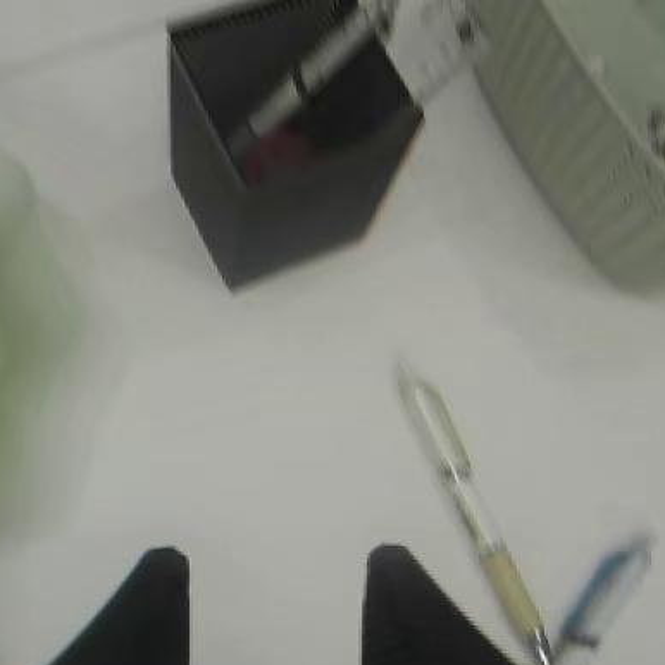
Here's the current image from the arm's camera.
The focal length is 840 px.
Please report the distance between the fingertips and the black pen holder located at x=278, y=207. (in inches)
8.6 inches
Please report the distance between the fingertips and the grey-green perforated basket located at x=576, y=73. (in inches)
11.5 inches
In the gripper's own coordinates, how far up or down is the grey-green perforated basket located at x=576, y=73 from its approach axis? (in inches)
2.6 inches up
